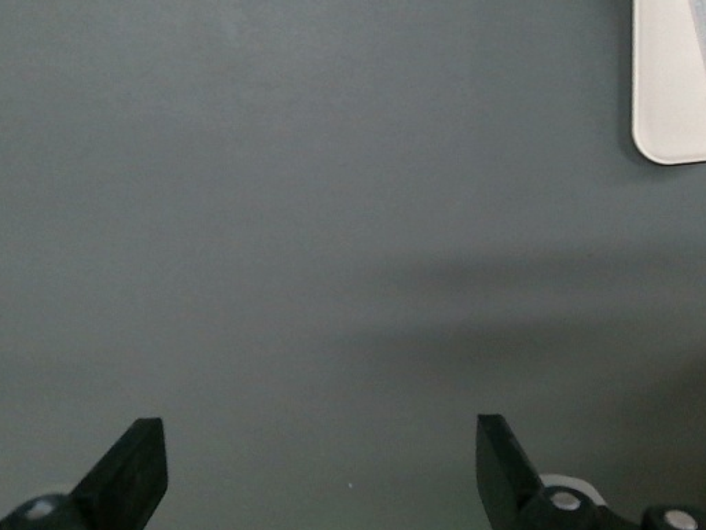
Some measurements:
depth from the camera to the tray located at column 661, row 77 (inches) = 18.0
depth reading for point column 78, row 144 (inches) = 19.4
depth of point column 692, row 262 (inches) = 19.8
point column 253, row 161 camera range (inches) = 19.3
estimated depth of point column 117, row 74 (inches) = 18.7
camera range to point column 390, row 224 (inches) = 19.8
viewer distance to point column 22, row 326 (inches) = 21.4
